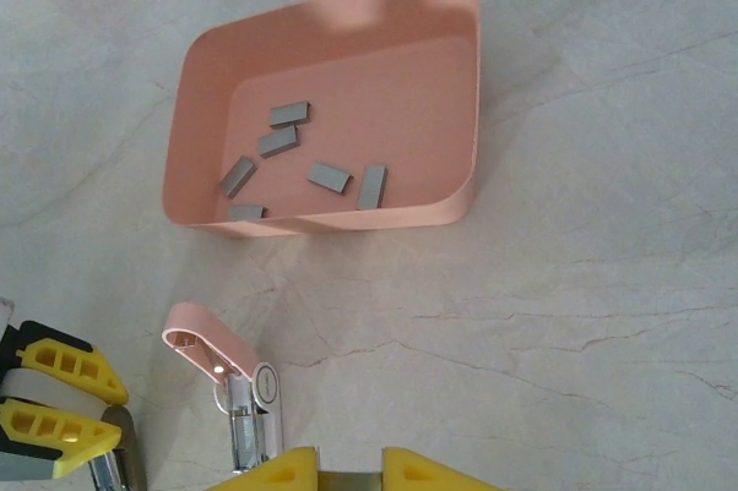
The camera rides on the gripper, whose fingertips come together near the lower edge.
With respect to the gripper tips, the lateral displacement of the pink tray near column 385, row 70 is 1.0 in right.
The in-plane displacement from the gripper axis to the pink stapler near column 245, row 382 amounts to 2.1 in left and 3.4 in down.
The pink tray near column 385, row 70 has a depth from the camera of 11.4 in.
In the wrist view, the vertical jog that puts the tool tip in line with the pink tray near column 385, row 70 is 2.6 in up.
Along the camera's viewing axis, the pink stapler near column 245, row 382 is 10.3 in out.
